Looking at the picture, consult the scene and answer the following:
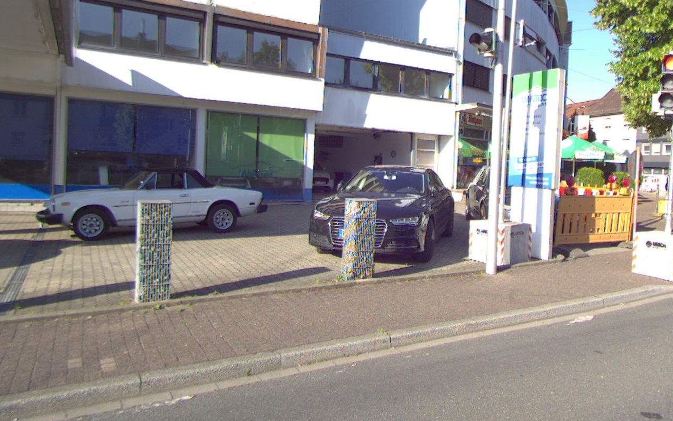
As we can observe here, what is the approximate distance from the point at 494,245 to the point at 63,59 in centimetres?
1255

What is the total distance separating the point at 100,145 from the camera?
1576 cm

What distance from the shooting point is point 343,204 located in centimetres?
652

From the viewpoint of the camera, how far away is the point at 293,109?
59.1ft

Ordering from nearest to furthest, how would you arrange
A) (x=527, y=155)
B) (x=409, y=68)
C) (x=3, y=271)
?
1. (x=3, y=271)
2. (x=527, y=155)
3. (x=409, y=68)

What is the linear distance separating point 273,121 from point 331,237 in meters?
10.9

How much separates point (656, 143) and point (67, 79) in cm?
6540

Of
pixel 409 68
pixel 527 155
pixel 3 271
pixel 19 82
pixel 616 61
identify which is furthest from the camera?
pixel 409 68

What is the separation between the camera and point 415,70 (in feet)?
73.1

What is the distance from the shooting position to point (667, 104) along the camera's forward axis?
7158 mm

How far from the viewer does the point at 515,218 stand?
8.65m

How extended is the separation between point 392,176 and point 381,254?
3.32 meters

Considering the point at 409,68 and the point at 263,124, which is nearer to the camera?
the point at 263,124

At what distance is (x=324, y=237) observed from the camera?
7.74 metres

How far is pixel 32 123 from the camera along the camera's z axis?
1507 centimetres

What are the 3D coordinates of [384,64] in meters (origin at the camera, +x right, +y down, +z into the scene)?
(2.17, -6.41, 23.33)

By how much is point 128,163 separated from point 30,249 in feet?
26.6

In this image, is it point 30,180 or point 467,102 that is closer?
point 30,180

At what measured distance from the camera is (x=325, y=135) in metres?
27.2

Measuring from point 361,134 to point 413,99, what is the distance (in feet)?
17.8

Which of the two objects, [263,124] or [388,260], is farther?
[263,124]

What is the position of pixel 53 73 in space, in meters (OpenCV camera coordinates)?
(-7.38, -3.48, 14.48)

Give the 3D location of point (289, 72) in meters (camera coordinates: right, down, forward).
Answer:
(-1.51, -4.32, 17.04)
